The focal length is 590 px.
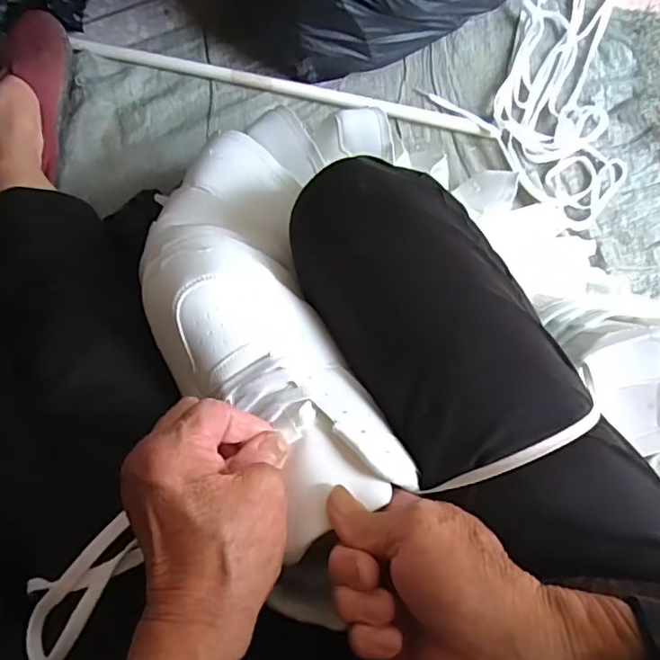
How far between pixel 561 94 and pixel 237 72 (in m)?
0.437

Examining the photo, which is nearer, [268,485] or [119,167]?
[268,485]

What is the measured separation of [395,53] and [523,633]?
2.352 feet

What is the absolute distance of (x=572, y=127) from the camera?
78.3 centimetres

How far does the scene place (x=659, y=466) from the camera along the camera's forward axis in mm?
759

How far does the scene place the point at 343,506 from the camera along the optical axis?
0.298 m

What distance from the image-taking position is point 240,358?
35.4 cm

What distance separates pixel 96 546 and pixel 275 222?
290 millimetres

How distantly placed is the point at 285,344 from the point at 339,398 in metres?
0.049

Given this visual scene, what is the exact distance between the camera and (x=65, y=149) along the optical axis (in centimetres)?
80.7

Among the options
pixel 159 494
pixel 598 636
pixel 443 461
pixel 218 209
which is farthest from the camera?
pixel 218 209

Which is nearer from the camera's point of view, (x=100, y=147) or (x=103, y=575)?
(x=103, y=575)

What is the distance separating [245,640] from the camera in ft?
0.835

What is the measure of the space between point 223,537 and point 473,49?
0.767 meters

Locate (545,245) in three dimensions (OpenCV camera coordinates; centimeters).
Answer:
(27.3, -10.7, 74.8)

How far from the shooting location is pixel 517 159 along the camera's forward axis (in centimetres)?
77.8

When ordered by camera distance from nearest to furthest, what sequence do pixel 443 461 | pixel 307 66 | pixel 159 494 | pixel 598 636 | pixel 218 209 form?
pixel 598 636
pixel 159 494
pixel 443 461
pixel 218 209
pixel 307 66

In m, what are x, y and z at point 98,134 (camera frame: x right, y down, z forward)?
(-0.319, -0.269, 0.812)

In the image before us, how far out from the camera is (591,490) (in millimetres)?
311

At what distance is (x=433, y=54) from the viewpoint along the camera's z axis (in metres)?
0.805

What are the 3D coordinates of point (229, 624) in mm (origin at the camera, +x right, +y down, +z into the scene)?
(-42, 124, 249)

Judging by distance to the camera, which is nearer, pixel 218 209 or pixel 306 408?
pixel 306 408

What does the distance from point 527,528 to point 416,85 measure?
2.156 ft
